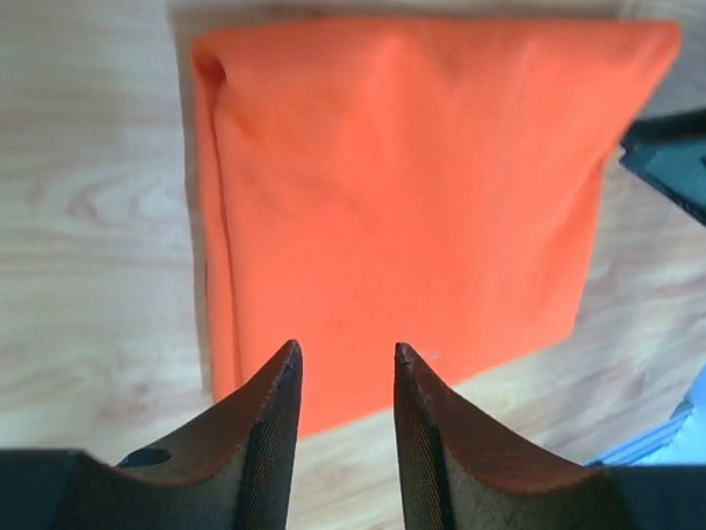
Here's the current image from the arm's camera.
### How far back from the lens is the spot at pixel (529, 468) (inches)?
About 2.7 inches.

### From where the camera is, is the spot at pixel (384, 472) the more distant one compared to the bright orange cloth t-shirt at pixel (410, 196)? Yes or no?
Yes.

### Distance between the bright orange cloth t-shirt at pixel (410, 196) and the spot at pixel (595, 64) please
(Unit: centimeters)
About 10.1 centimeters.

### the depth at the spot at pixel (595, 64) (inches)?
About 9.3 inches.

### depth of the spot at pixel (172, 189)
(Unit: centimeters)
About 20.1 centimeters.

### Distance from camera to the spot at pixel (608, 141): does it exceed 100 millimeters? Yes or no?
Yes.

